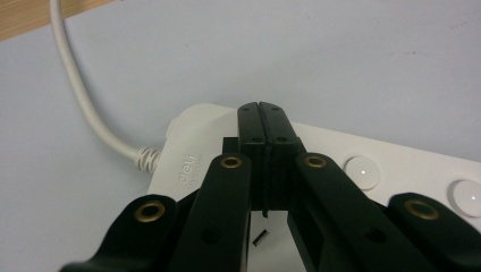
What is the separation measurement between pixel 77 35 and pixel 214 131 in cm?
15.6

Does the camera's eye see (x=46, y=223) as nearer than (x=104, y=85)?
Yes

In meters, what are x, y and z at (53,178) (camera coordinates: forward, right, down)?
(0.154, -0.118, 0.027)

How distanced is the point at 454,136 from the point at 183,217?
0.161 meters

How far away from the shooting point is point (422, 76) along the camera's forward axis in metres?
0.156

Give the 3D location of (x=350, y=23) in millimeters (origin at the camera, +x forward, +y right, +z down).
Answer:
(174, 78, -81)

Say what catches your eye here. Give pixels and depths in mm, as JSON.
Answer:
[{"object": "strip", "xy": [397, 164], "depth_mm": 111}]

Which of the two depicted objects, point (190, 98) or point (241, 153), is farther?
point (190, 98)

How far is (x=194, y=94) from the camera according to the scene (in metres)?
0.166

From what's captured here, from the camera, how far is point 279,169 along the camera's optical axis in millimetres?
82

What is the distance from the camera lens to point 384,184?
10.9cm

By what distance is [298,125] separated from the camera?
12.1cm

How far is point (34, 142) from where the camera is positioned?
0.536 ft

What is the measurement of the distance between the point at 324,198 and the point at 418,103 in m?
0.132

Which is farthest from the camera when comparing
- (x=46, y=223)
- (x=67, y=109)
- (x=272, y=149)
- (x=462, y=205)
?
(x=67, y=109)

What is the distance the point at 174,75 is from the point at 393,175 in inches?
5.67

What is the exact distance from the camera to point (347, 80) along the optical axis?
160mm

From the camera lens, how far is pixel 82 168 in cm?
15.5
